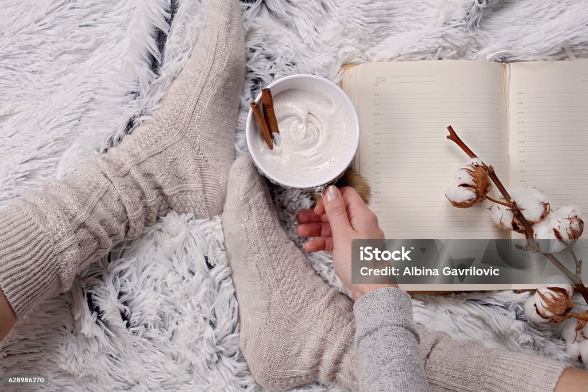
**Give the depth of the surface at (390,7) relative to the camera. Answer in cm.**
Estimated at 68.6 cm.

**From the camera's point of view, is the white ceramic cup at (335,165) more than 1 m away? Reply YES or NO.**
NO.

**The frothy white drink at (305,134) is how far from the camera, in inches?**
It's about 24.3 in away.

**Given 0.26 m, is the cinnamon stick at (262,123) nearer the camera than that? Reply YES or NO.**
NO.

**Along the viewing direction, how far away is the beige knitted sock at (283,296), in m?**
0.664 m or so.

